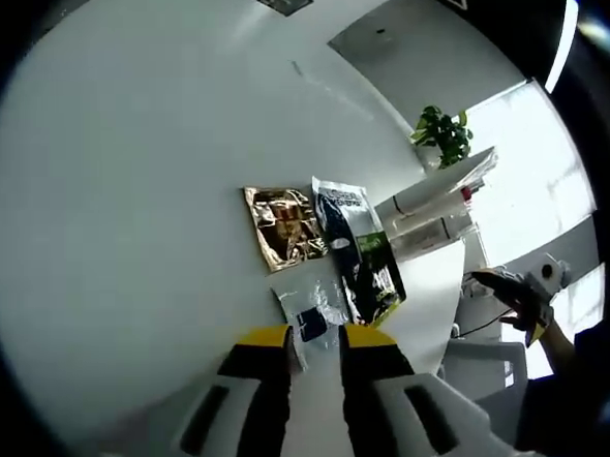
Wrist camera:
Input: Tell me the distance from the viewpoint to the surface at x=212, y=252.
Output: 11.9 cm from the camera.
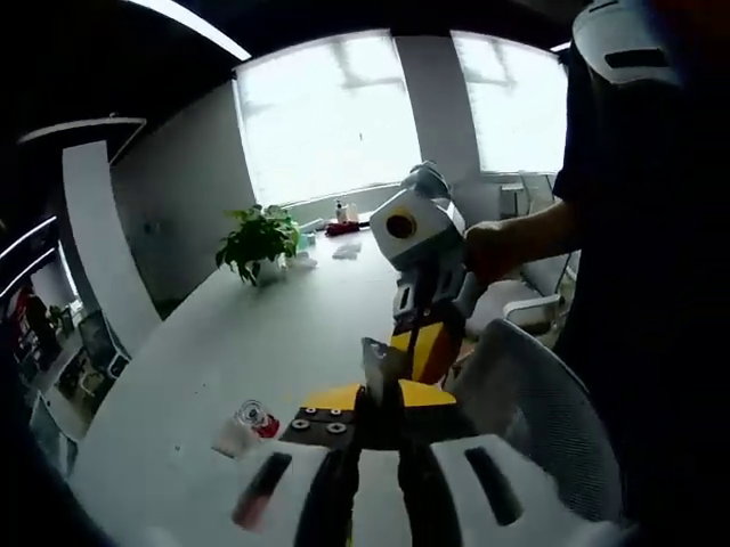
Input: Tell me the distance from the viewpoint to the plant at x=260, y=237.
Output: 91.8 cm from the camera.
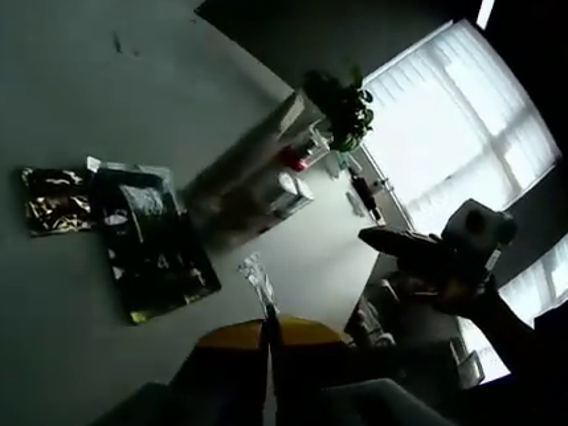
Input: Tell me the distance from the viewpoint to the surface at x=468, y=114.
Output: 207.1 cm from the camera.
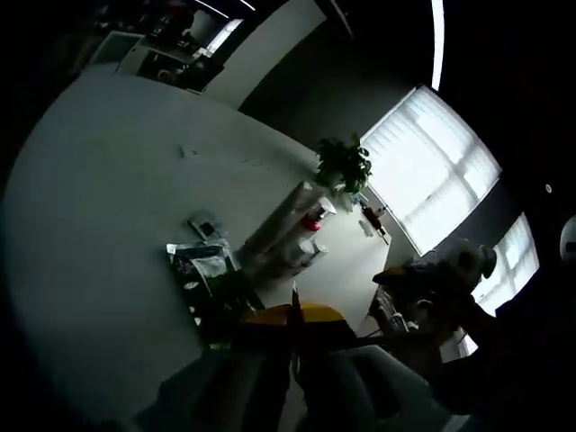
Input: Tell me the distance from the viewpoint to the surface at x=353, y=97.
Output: 233.0 cm from the camera.
